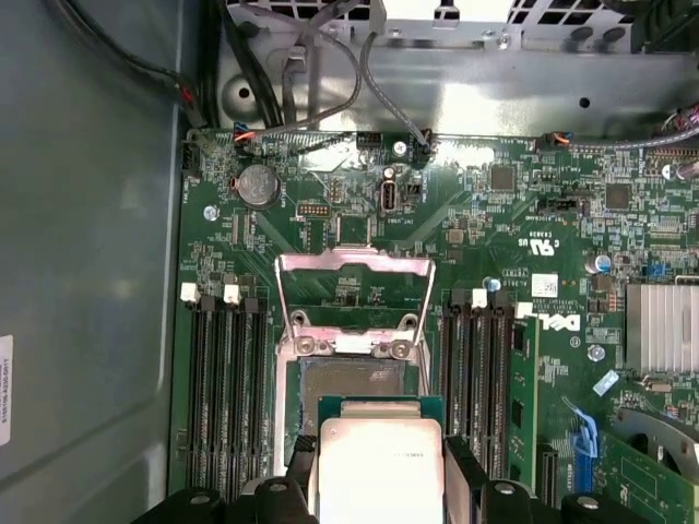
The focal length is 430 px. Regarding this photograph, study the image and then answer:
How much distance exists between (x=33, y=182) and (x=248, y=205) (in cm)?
10.2

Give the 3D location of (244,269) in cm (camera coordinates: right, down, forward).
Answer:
(-5.3, 0.1, 21.8)

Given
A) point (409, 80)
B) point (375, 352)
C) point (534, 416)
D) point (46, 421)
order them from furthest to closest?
point (409, 80)
point (375, 352)
point (534, 416)
point (46, 421)

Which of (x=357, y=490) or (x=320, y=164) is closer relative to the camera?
(x=357, y=490)

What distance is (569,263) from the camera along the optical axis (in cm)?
21.5

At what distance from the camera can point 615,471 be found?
0.602 ft

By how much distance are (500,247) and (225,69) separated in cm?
17.7

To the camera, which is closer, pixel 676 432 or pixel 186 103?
pixel 676 432

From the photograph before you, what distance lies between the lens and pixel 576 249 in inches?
8.47

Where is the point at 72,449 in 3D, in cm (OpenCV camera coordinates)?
(-9.4, 6.2, 14.6)

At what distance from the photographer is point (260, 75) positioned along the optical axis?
234 millimetres

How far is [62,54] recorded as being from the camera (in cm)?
13.2

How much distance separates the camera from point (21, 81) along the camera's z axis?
0.12 metres

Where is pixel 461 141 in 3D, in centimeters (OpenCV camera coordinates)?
(5.7, -6.4, 21.9)

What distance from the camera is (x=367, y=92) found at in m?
0.23

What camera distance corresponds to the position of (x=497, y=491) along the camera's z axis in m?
0.10

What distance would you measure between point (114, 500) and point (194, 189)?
144mm

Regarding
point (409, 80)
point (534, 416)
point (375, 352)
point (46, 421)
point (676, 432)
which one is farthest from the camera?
point (409, 80)

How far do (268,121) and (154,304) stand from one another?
4.34 inches

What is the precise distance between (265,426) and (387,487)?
3.43 inches

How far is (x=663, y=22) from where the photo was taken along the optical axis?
160mm

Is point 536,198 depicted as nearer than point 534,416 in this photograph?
No

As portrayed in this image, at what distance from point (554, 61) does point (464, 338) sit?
0.16 meters
